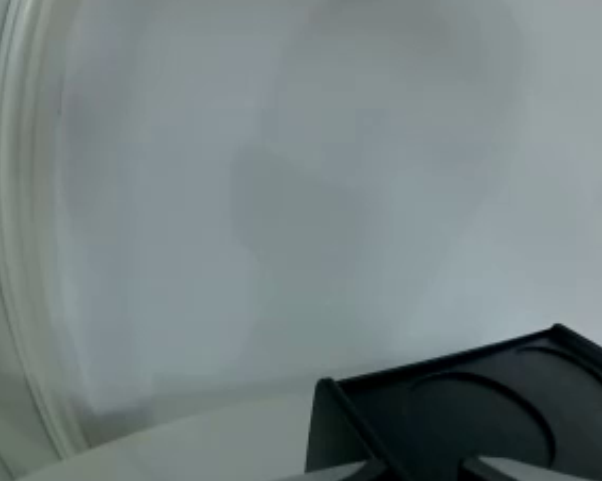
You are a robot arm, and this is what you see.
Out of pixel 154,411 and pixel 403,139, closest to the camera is pixel 403,139.
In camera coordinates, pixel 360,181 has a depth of twenty-eight centimetres.
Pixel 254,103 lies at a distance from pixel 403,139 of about twelve centimetres.
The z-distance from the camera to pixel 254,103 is twenty-seven centimetres.
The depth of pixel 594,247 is twenty-six centimetres.
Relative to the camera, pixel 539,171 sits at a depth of twenty-six centimetres.
